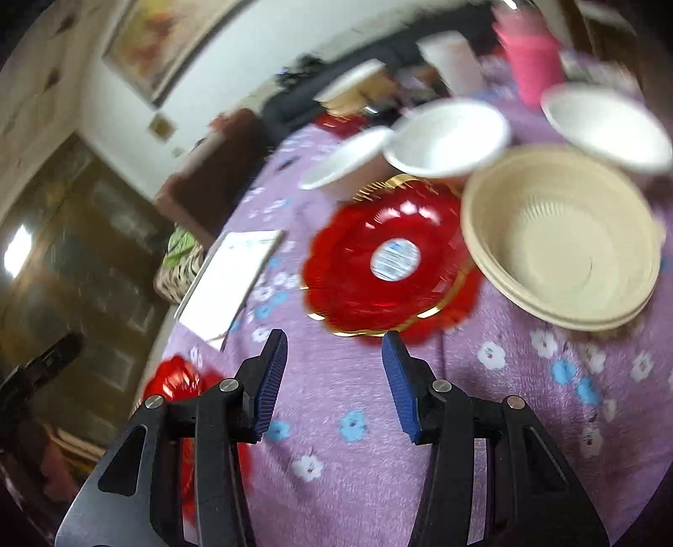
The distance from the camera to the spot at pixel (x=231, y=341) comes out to 1.0 ft.
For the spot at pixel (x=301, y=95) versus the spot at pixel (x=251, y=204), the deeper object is the spot at pixel (x=301, y=95).
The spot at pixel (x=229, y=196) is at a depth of 4.6 ft.
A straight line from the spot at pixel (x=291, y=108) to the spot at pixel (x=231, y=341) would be 4.9 ft long.
